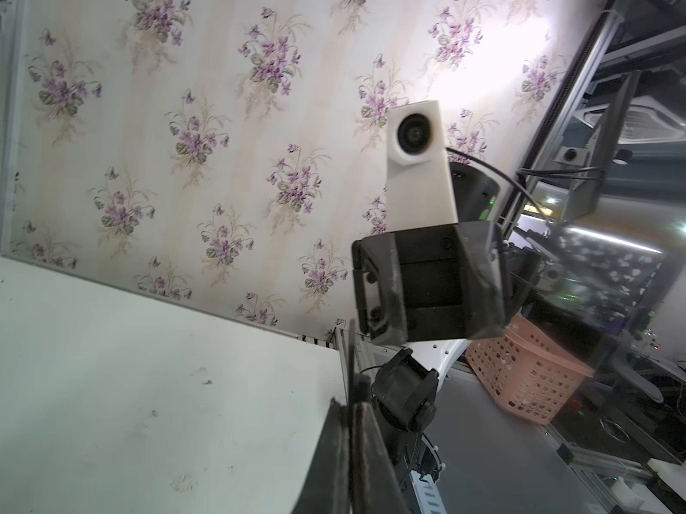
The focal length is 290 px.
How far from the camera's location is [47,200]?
610 mm

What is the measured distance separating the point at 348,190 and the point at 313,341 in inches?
14.03

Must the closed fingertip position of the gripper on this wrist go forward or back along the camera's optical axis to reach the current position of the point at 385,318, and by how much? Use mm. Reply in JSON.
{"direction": "forward", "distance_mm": 77}

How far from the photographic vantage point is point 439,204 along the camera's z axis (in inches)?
7.07

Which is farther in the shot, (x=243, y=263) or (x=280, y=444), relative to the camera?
(x=243, y=263)

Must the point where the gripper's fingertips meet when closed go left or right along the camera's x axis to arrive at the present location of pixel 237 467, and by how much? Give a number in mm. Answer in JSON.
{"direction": "left", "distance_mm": 131}

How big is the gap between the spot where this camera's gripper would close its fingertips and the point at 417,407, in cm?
32.8

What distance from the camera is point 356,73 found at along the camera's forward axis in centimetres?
60.6

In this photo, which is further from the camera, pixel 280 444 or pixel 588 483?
pixel 588 483

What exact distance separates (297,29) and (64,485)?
2.348 ft

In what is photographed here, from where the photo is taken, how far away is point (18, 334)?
410 millimetres

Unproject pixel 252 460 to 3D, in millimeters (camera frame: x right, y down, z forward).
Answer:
(-114, 242, 374)

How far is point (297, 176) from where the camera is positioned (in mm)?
651

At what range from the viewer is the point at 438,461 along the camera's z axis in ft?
1.55

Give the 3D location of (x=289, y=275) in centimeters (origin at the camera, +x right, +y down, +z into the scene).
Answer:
(-13.0, 4.1, 71.0)

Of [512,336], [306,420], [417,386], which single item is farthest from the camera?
[512,336]

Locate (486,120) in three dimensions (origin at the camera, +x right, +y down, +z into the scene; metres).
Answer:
(0.335, -0.298, 0.654)

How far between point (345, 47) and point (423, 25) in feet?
0.56

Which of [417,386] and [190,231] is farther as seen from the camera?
[190,231]

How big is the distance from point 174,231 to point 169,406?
1.250ft

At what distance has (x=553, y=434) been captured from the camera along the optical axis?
27.24 inches

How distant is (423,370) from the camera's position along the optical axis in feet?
1.33

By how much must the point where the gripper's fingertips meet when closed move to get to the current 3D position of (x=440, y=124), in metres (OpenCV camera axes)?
(0.053, -0.121, 0.068)

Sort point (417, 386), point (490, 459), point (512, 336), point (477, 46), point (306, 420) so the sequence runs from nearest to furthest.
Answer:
point (417, 386)
point (306, 420)
point (490, 459)
point (477, 46)
point (512, 336)

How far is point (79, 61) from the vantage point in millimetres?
553

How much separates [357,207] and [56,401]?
1.857ft

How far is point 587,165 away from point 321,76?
1.904 feet
